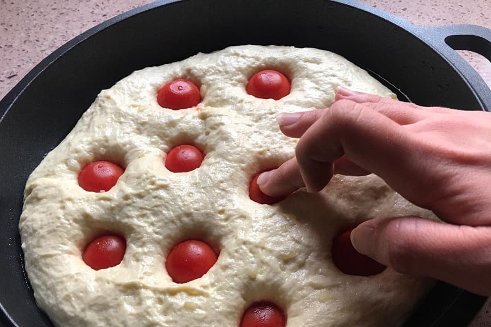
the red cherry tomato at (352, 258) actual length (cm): 2.8
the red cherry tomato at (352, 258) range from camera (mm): 354
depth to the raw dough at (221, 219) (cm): 36.6
